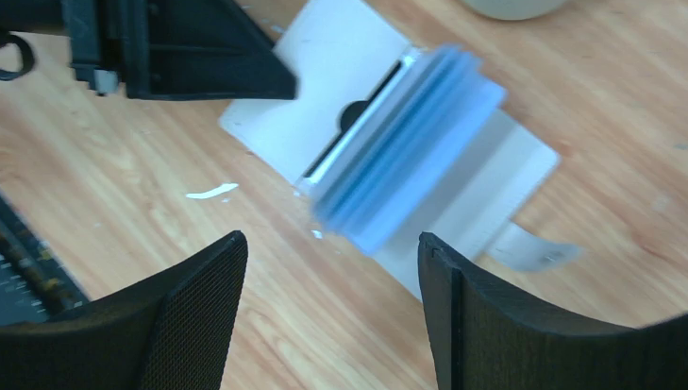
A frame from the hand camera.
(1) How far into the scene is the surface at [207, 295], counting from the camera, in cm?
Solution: 10.7 cm
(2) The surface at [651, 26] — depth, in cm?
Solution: 20.0 cm
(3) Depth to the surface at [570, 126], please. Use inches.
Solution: 8.2 in
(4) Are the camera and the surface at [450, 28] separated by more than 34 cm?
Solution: no
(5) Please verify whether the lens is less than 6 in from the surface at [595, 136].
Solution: no
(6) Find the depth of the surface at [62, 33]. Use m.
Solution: 0.170 m
